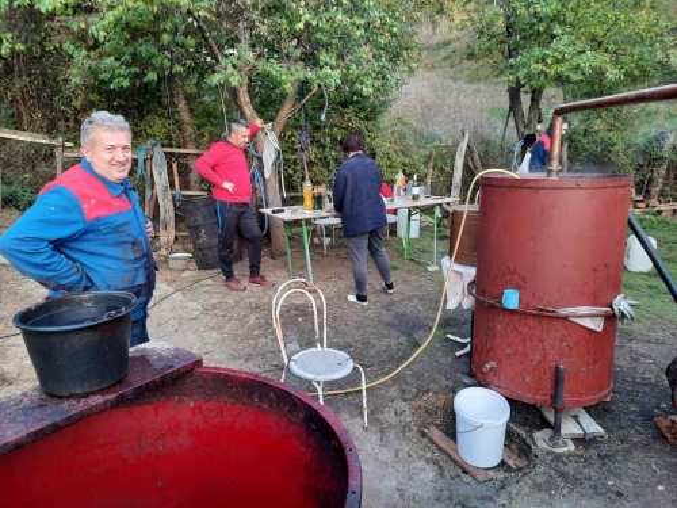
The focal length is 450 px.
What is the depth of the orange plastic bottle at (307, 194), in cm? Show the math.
Endpoints: (307, 178), (308, 210)
Physical size ≈ 41.6 cm
Apparent size = √((308 − 307)² + (210 − 178)²) = 32 px
Distance from the camera = focal length × physical size / apparent size = 450 × 41.6 / 32 = 585.0 cm
